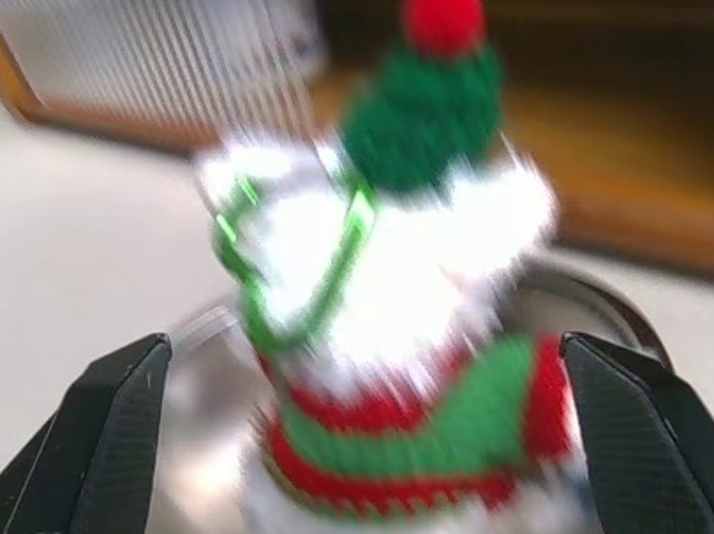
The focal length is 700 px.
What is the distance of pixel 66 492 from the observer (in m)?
0.069

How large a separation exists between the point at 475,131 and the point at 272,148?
0.156 feet

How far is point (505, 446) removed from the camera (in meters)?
0.157

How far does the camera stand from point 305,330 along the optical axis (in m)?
0.145

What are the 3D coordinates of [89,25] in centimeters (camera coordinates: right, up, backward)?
(-14.1, 12.7, -36.4)

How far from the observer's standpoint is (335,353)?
0.146 m

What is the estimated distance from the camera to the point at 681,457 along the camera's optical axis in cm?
7.8

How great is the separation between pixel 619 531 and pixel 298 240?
83 millimetres

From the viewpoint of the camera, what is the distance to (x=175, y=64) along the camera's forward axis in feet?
1.167

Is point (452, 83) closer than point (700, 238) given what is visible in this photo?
Yes

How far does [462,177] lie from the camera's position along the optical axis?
0.151 metres

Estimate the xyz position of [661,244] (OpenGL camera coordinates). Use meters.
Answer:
(0.104, 0.008, -0.247)

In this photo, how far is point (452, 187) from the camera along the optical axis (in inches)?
5.91

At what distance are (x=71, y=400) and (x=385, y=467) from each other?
0.282 ft

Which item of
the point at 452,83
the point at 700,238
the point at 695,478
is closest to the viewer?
the point at 695,478

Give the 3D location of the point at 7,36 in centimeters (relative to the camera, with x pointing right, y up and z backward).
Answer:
(-21.1, 14.0, -41.4)

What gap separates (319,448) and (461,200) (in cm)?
6.3

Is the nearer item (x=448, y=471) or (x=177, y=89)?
(x=448, y=471)

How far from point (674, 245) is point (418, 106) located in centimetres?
13.8

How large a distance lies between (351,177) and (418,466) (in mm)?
65

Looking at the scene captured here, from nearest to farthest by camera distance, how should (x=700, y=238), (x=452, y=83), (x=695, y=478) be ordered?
(x=695, y=478) → (x=452, y=83) → (x=700, y=238)

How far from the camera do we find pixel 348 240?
0.146 metres

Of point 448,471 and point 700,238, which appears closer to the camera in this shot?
point 448,471
